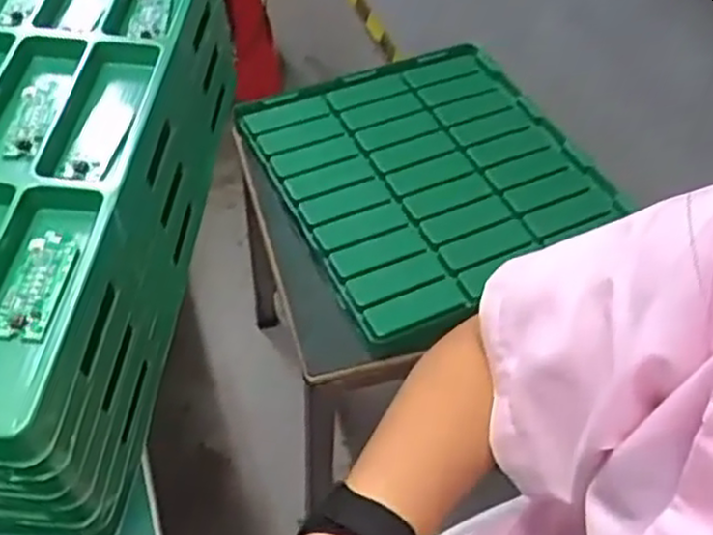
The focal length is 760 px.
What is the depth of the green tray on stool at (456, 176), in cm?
91.8
